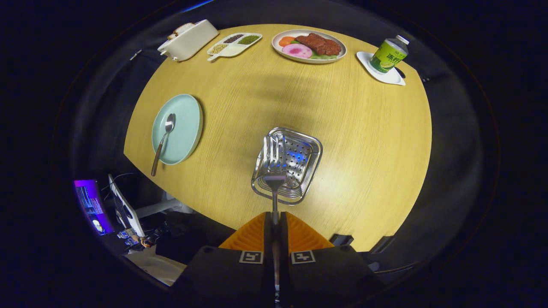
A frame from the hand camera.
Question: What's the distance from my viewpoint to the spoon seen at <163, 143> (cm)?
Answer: 31.2 centimetres from the camera.

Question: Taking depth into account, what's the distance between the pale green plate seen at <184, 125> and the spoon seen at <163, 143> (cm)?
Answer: Roughly 10.5 centimetres in a straight line.

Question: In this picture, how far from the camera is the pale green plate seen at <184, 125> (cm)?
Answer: The depth is 30.1 centimetres.

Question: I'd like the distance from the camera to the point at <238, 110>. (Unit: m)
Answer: Close to 0.289 metres.

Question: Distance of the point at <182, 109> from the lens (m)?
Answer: The camera is 0.299 metres from the point at <182, 109>.

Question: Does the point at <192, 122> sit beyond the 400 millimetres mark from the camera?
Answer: No

